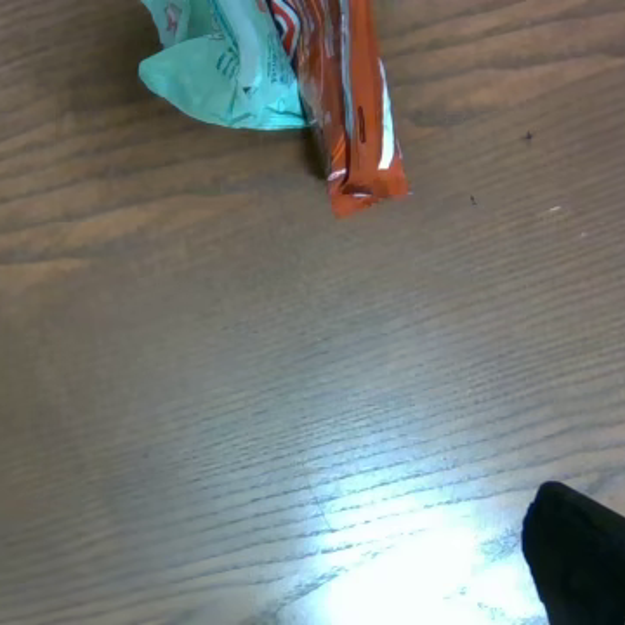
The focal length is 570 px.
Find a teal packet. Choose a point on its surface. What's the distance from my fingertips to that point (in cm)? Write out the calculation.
Where the fingertips would meet: pixel (245, 512), depth: about 9.5 cm
Teal packet: pixel (219, 72), depth: about 22.2 cm
Ahead = object depth - fingertip depth = 22.2 - 9.5 = 12.7 cm
Right of the fingertips: about -1.2 cm
Down from the fingertips: about -12.9 cm
Distance = sqrt(ahead^2 + right^2 + down^2) = sqrt(12.7^2 + (-1.2)^2 + (-12.9)^2) = 18.1 cm
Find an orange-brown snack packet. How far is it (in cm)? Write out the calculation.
Location: (339, 66)
Edge pixels: (306, 109), (384, 85)
Size in pixels = sqrt((384 - 306)^2 + (109 - 85)^2) = 82 px
True size: about 3.3 cm
Distance = focal length * true size / size in pixels = 570 * 3.3 / 82 = 22.9 cm
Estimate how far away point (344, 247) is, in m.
0.266
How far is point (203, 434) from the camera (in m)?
0.275
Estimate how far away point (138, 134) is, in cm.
26.8
